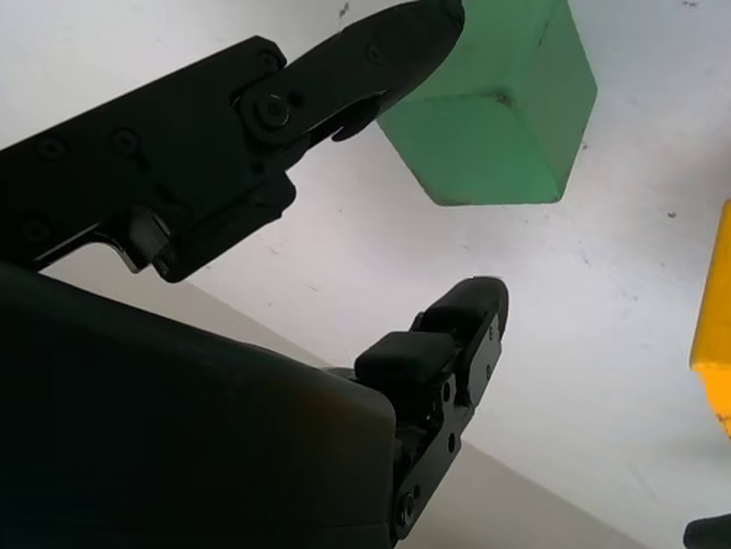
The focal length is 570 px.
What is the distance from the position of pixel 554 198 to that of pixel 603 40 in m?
0.053

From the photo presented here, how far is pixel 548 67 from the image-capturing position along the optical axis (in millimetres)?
166

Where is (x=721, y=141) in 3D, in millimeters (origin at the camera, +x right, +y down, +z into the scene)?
(120, -45, 194)

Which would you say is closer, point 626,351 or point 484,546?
point 626,351

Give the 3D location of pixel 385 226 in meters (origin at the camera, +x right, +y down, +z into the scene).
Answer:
(0.012, -0.029, 0.347)

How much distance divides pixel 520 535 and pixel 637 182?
0.782m

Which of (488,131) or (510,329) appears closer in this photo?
(488,131)

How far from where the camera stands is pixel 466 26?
0.177 meters

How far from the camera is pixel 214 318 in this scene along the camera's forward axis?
667mm

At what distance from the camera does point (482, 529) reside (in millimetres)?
885

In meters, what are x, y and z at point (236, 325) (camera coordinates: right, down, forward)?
(-0.153, 0.060, 0.677)

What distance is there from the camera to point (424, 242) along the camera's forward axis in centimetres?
34.3

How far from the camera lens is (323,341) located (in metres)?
0.626

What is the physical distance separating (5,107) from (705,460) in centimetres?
59.9

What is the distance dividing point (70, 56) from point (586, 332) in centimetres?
34.7

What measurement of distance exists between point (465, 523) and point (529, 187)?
2.687 feet

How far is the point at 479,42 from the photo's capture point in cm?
16.7

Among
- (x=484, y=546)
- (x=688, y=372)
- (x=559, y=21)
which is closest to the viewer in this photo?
(x=559, y=21)

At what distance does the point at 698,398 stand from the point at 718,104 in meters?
0.242

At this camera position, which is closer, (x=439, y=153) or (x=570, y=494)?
(x=439, y=153)

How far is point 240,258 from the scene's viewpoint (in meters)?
0.506

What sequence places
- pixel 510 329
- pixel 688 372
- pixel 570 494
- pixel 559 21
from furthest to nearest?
pixel 570 494
pixel 510 329
pixel 688 372
pixel 559 21

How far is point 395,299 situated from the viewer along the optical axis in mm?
438
